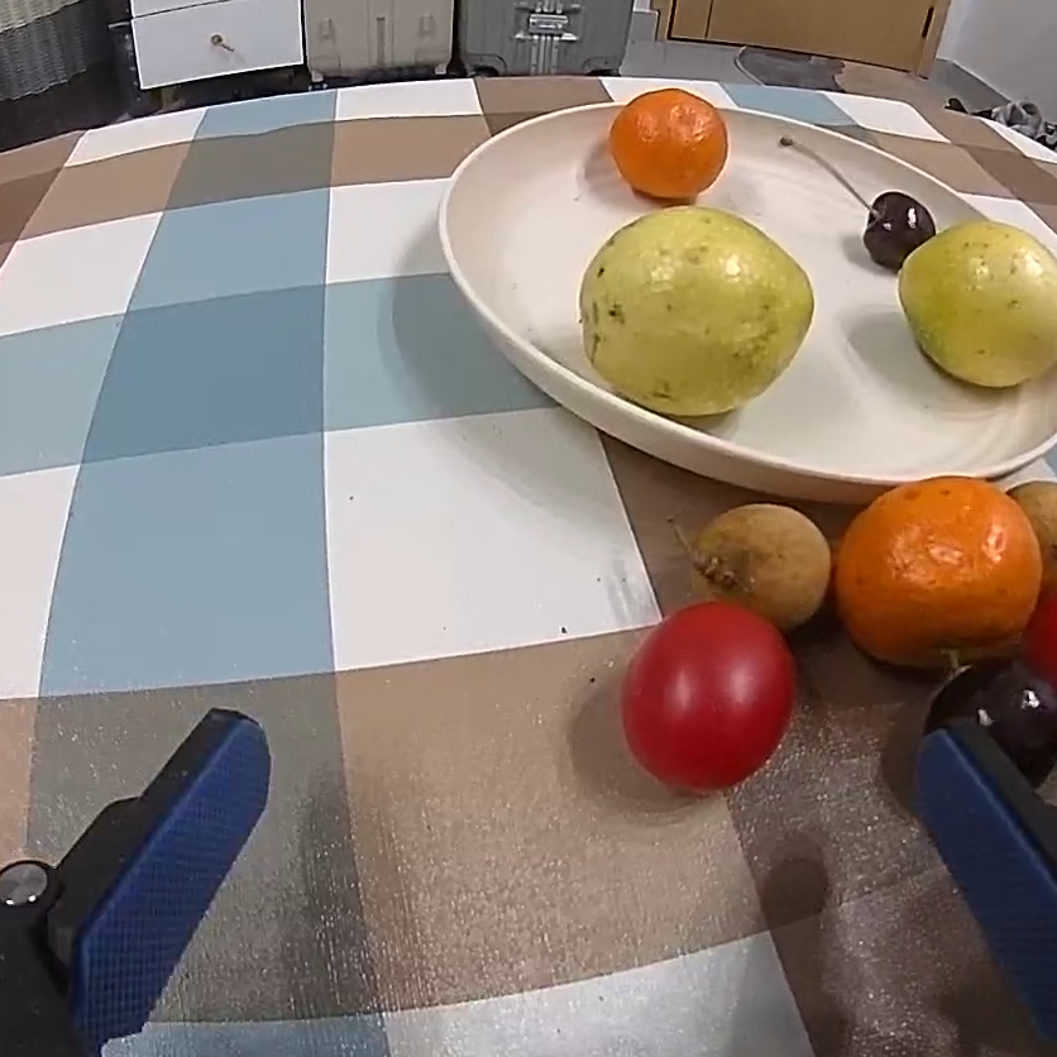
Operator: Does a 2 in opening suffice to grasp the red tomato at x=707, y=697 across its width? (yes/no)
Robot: Yes.
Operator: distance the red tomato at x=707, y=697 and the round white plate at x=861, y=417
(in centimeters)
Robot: 11.1 cm.
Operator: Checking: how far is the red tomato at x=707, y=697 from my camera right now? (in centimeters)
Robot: 11.8 cm.
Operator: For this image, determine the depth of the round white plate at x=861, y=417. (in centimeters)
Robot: 19.9 cm.
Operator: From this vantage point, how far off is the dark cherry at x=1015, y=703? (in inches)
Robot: 4.8 in.
